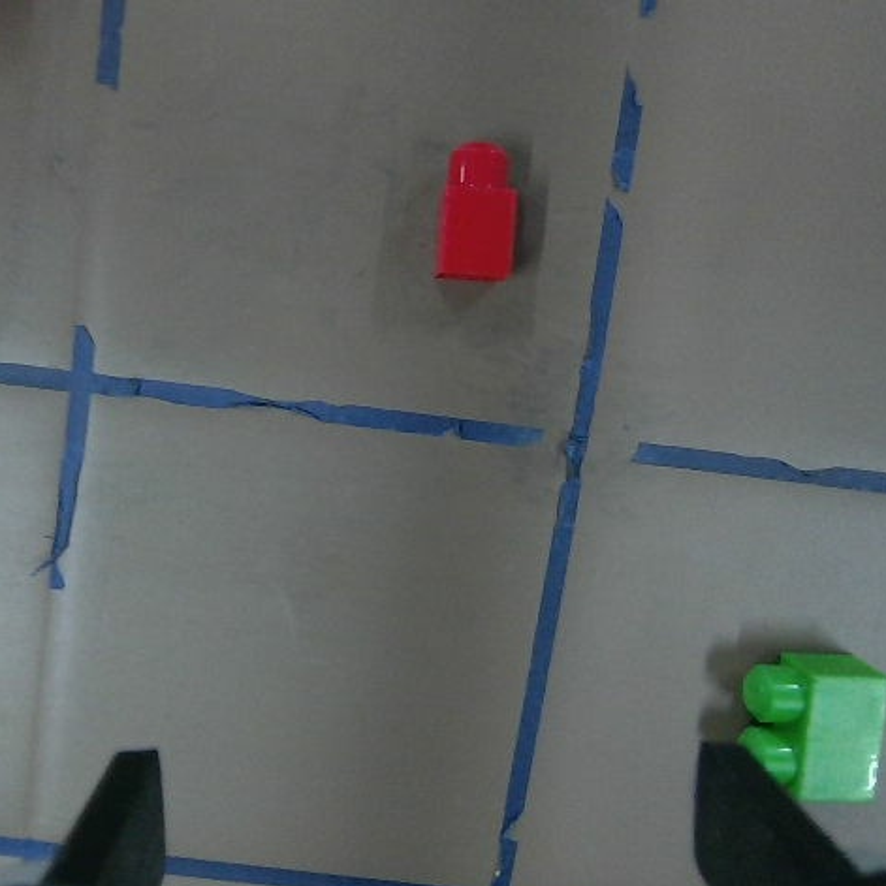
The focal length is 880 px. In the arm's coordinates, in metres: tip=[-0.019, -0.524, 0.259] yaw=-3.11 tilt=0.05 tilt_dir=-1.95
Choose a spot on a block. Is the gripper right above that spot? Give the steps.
Block: at (817, 706)
Spot straight below the gripper: (374, 535)
Gap right in the image ~ 0.203 m
Gap up in the image ~ -0.080 m
Image right, in the arm's axes = (cos(yaw), sin(yaw)) = (cos(-3.11), sin(-3.11)) = (-1.000, -0.032)
Image up, in the arm's axes = (-sin(yaw), cos(yaw)) = (0.032, -1.000)
Move = gap right * image right + gap up * image up = 0.203 * (-1.000, -0.032) + (-0.080) * (0.032, -1.000) = (-0.206, 0.074) m
New position = tip + move = (-0.019, -0.524) + (-0.206, 0.074) = (-0.225, -0.450) m
Length of the move = sqrt((-0.206)**2 + 0.074**2) = 0.219 m
Lined up (within 0.02 m)? 0.219 >= 0.02, so no
